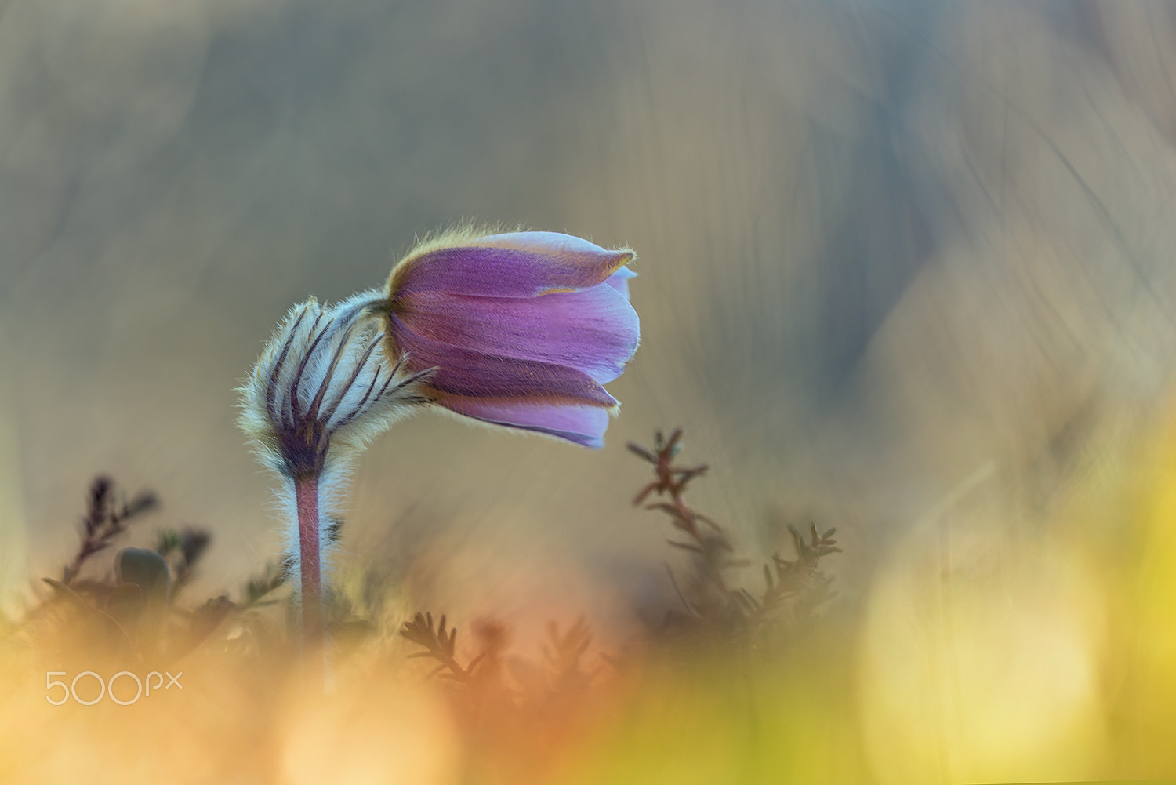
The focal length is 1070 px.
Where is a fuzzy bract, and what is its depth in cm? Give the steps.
Location: (322, 390)
Opposite edges: (263, 460), (376, 326)
Apparent size = √((376 - 263)² + (460 - 326)²) = 175 px
Actual size ≈ 2.2 cm
Distance from the camera = focal length · actual size / apparent size = 1070 · 2.2 / 175 = 13.5 cm
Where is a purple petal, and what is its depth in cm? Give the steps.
Location: (531, 327)
Opposite edges: (395, 315), (640, 334)
Apparent size = √((640 - 395)² + (334 - 315)²) = 246 px
Actual size ≈ 3.2 cm
Distance from the camera = focal length · actual size / apparent size = 1070 · 3.2 / 246 = 13.9 cm
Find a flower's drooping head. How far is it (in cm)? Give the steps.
Location: (515, 328)
Opposite edges: (386, 293), (630, 357)
Apparent size = √((630 - 386)² + (357 - 293)²) = 252 px
Actual size ≈ 3.3 cm
Distance from the camera = focal length · actual size / apparent size = 1070 · 3.3 / 252 = 14.0 cm
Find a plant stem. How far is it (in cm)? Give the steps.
Location: (310, 579)
Opposite edges: (306, 478), (315, 688)
Apparent size = √((315 - 306)² + (688 - 478)²) = 210 px
Actual size ≈ 2.4 cm
Distance from the camera = focal length · actual size / apparent size = 1070 · 2.4 / 210 = 12.2 cm
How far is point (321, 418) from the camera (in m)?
0.13
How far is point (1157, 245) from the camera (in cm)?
16.8
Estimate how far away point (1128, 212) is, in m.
0.17
